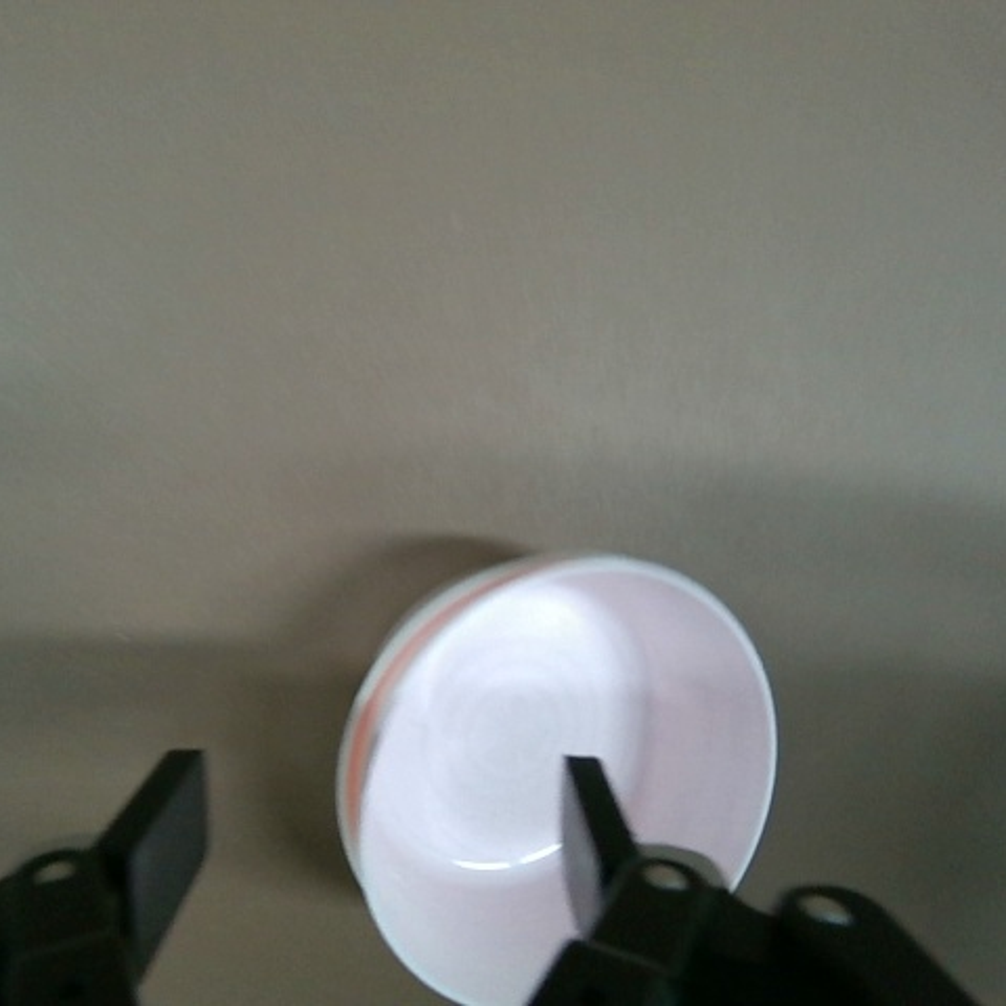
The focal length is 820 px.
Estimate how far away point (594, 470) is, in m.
0.24
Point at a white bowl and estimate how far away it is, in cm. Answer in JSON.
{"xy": [545, 659], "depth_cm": 22.6}
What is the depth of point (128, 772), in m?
0.22
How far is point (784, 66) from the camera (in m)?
0.24
